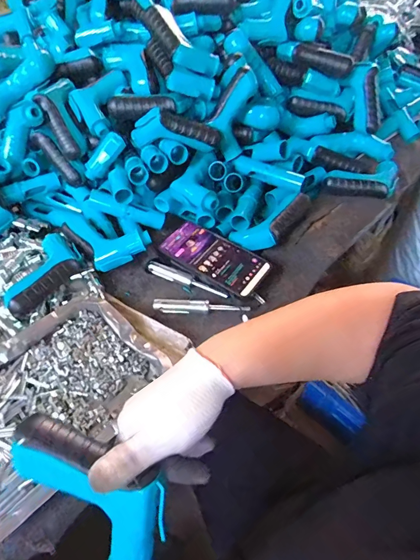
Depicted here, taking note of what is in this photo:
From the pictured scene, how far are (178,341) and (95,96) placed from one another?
1.395ft

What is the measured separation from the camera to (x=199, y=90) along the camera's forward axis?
0.61 meters

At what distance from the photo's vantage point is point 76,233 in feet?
1.83

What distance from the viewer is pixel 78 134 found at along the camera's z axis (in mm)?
605

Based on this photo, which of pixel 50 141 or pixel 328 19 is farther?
pixel 328 19

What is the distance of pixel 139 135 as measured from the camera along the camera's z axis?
0.60m

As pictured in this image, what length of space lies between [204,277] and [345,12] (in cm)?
64.1

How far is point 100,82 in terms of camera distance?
62.0 centimetres

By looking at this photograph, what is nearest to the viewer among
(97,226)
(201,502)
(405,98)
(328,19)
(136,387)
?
(136,387)

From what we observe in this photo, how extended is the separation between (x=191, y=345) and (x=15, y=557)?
26.5 centimetres

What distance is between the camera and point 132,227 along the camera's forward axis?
61.2 centimetres

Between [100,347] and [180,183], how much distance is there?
289 mm

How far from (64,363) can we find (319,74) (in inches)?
25.06

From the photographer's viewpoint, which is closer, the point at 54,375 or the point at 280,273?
the point at 54,375

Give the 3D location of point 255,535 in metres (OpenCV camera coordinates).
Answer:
(0.057, 0.326, 0.477)

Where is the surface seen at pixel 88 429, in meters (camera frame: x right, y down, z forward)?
(-0.132, 0.161, 0.405)

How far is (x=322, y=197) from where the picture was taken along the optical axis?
64.8 centimetres

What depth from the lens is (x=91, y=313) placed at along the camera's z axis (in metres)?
0.50

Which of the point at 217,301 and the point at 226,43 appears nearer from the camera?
the point at 217,301

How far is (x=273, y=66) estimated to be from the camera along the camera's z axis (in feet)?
2.38

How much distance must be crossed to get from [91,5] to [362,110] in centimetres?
55.7

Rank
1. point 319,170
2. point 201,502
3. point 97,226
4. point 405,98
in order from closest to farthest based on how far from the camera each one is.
point 201,502
point 97,226
point 319,170
point 405,98

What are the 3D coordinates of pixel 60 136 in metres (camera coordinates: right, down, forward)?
(-0.238, -0.228, 0.597)
